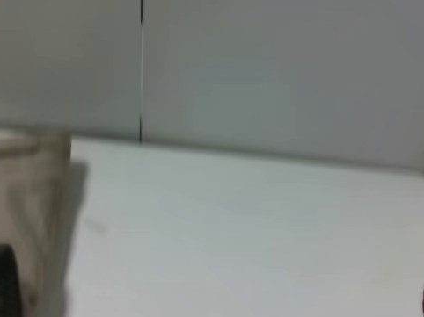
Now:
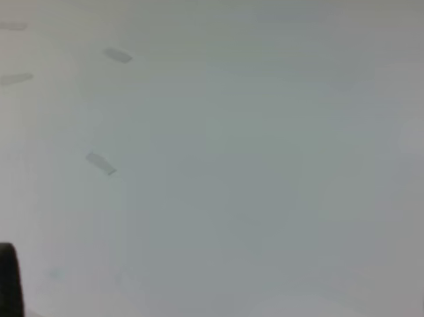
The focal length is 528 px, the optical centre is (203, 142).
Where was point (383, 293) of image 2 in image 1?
out of view
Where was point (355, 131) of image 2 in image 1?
out of view
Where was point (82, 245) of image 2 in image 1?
out of view
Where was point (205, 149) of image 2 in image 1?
out of view
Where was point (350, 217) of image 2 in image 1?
out of view
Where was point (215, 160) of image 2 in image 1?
out of view
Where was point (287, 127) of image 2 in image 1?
out of view
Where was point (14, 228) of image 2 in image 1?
out of view
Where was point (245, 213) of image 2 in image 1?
out of view
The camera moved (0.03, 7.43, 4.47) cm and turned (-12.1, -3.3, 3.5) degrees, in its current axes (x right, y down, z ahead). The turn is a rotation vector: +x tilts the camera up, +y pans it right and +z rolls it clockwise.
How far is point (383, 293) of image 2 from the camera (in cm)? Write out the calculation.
In image 1: out of view, so can't triangulate
Depth by eye ≈ 35.1 cm
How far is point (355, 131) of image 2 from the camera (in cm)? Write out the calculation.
In image 1: out of view, so can't triangulate
Depth by eye ≈ 45.8 cm
